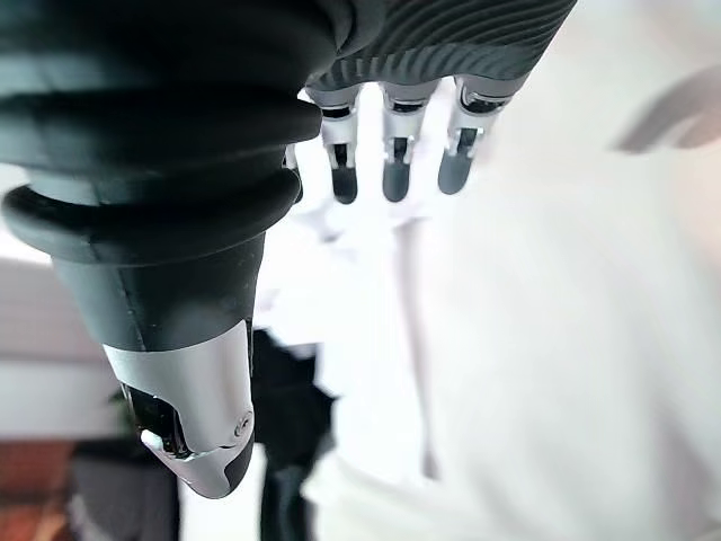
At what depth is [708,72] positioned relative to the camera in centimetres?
17.7

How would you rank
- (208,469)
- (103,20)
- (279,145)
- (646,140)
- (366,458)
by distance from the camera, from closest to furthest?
(103,20) < (279,145) < (208,469) < (646,140) < (366,458)

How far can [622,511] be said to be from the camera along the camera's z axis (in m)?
0.236

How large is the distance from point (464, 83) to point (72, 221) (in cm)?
11.0

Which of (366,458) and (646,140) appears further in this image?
(366,458)

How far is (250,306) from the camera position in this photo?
0.073 metres

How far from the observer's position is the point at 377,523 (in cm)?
34.7

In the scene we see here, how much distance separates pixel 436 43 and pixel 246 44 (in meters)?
0.054

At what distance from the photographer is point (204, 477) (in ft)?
0.282

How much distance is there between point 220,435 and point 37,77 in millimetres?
71

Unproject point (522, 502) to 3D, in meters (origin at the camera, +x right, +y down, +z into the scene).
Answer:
(0.131, 0.157, 0.263)

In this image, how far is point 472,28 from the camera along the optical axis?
0.077 m

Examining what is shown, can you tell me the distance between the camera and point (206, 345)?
0.068 metres

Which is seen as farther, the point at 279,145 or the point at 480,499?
the point at 480,499

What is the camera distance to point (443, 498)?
29.6 centimetres

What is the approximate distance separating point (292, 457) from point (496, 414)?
0.232 metres

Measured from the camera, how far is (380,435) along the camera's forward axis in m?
0.322

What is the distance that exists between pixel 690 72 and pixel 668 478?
0.235 metres

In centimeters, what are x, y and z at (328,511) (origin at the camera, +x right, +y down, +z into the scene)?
(-1.6, 23.5, 37.7)

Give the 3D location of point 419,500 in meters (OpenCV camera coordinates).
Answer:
(0.066, 0.185, 0.311)

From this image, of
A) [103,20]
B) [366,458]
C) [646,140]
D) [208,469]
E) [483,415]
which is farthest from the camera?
[366,458]

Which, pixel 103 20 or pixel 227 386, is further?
pixel 227 386

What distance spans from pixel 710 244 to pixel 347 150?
18.6 centimetres
